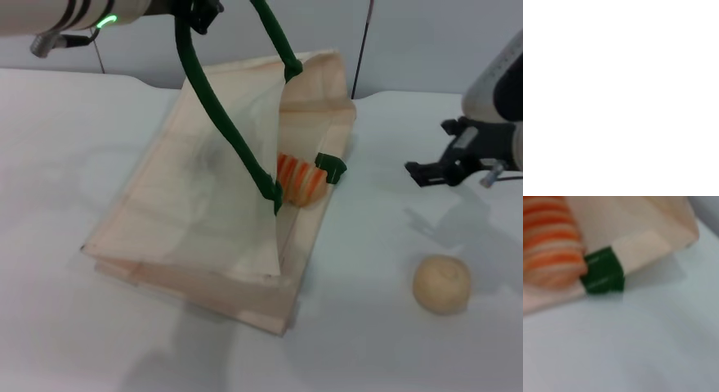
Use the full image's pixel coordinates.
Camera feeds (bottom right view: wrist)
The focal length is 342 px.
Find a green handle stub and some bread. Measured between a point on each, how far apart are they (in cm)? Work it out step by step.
Green handle stub: pixel (603, 271), depth ≈ 29.8 cm
Bread: pixel (532, 219), depth ≈ 29.0 cm
Gap across the image ≈ 7.4 cm
Depth gap = 29.8 − 29.0 = 0.8 cm
Distance = √(gap across the image² + depth gap²) = √(7.4² + 0.8²) = 7.4 cm
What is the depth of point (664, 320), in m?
0.30
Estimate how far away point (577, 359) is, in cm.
26.1
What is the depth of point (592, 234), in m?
0.34
